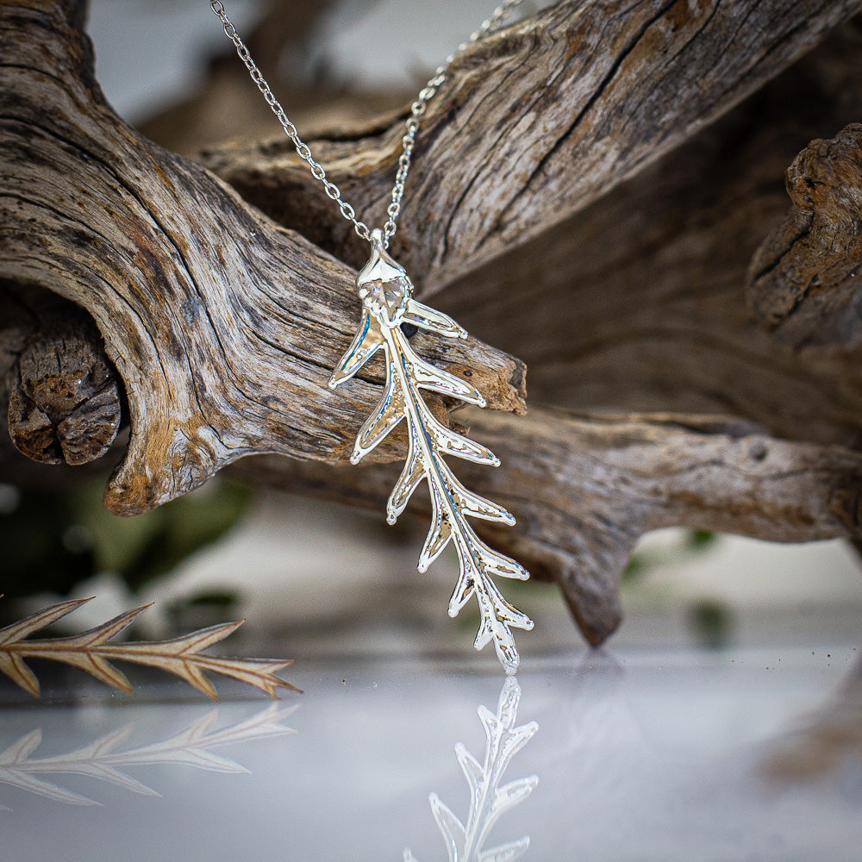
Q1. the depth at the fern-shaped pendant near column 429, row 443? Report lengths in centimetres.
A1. 12.6 cm

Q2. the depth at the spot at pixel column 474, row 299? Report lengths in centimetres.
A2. 16.9 cm

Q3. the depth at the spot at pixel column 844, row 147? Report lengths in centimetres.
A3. 12.0 cm

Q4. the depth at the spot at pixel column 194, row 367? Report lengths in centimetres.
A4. 11.9 cm

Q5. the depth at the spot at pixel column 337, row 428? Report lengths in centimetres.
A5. 12.4 cm

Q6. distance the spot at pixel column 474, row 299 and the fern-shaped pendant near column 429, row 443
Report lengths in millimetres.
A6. 48 mm

